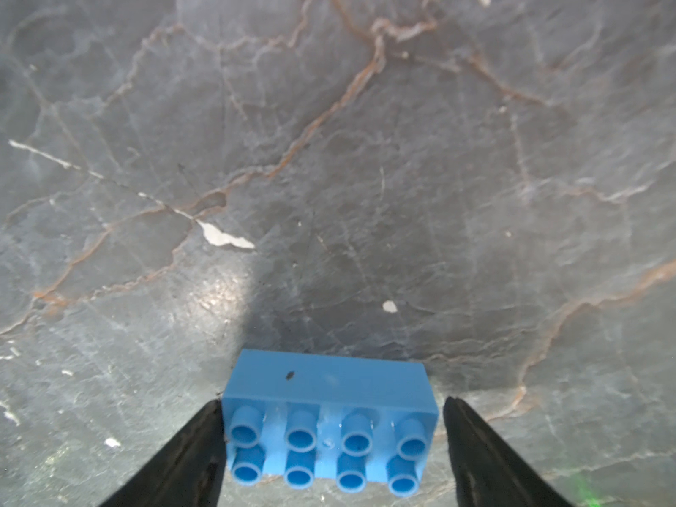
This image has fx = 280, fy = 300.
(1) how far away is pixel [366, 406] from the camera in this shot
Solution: Around 3.2 inches
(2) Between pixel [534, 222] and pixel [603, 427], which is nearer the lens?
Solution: Pixel [534, 222]
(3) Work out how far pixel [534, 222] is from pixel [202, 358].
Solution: Around 4.5 inches
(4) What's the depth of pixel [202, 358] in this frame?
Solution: Around 4.0 inches
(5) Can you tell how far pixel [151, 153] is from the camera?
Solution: Around 3.0 inches
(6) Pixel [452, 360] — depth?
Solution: Around 3.9 inches
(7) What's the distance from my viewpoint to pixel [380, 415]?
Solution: Around 3.2 inches
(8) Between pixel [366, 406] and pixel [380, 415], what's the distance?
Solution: Around 0.2 inches
